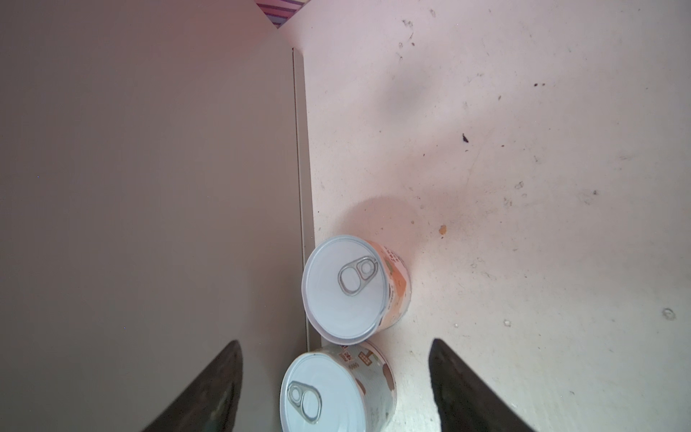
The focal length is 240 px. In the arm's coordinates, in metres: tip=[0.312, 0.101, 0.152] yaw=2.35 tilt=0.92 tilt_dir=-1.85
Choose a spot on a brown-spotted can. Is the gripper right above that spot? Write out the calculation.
Brown-spotted can: at (321, 392)
Spot straight below the gripper: (418, 321)
Offset right in the image ≈ -0.060 m
Offset up in the image ≈ -0.044 m
Image right, in the arm's axes = (cos(yaw), sin(yaw)) = (cos(2.35), sin(2.35)) = (-0.703, 0.711)
Image up, in the arm's axes = (-sin(yaw), cos(yaw)) = (-0.711, -0.703)
Move = offset right * image right + offset up * image up = -0.060 * (-0.703, 0.711) + (-0.044) * (-0.711, -0.703) = (0.073, -0.012) m
New position = tip + move = (0.312, 0.101) + (0.073, -0.012) = (0.385, 0.089) m
Distance to move = sqrt(0.073^2 + (-0.012)^2) = 0.074 m
Lined up (within 0.02 m)? 0.074 >= 0.02, so no
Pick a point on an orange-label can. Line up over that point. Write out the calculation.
Orange-label can: at (346, 290)
Spot straight below the gripper: (418, 321)
Offset right in the image ≈ -0.036 m
Offset up in the image ≈ 0.024 m
Image right, in the arm's axes = (cos(yaw), sin(yaw)) = (cos(2.35), sin(2.35)) = (-0.703, 0.711)
Image up, in the arm's axes = (-sin(yaw), cos(yaw)) = (-0.711, -0.703)
Move = offset right * image right + offset up * image up = -0.036 * (-0.703, 0.711) + 0.024 * (-0.711, -0.703) = (0.008, -0.042) m
New position = tip + move = (0.312, 0.101) + (0.008, -0.042) = (0.320, 0.059) m
Distance to move = sqrt(0.008^2 + (-0.042)^2) = 0.043 m
Lined up before moving (within 0.02 m)? 0.043 >= 0.02, so no
